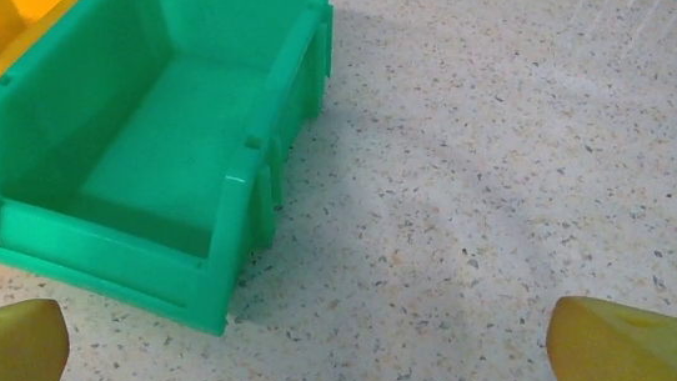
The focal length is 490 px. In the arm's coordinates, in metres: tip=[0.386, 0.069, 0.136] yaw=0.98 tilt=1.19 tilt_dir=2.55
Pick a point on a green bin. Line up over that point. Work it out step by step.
Green bin: at (149, 151)
Where the gripper would land: below the image
Error right in the image ≈ -0.088 m
Error up in the image ≈ 0.146 m
Image right, in the arm's axes = (cos(yaw), sin(yaw)) = (cos(0.98), sin(0.98)) = (0.557, 0.830)
Image up, in the arm's axes = (-sin(yaw), cos(yaw)) = (-0.830, 0.557)
Move = error right × image right + error up × image up = -0.088 × (0.557, 0.830) + 0.146 × (-0.830, 0.557) = (-0.170, 0.008) m
Target = tip + move = (0.386, 0.069) + (-0.170, 0.008) = (0.216, 0.077) m
Distance to move = √((-0.170)² + 0.008²) = 0.170 m
Lined up before the move (within 0.02 m)? 0.170 ≥ 0.02, so no
